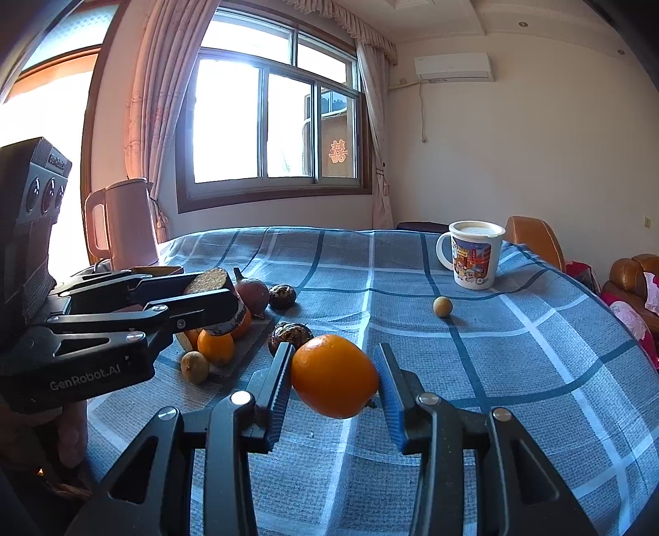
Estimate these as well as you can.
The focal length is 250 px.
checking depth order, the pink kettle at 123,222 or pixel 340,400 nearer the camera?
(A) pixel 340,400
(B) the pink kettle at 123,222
A
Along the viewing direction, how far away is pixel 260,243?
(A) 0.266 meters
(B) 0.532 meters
B
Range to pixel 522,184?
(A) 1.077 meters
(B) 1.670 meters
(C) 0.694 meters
B
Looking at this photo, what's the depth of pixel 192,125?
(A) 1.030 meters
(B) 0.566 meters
A
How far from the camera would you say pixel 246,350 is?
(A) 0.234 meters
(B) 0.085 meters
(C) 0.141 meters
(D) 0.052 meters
A
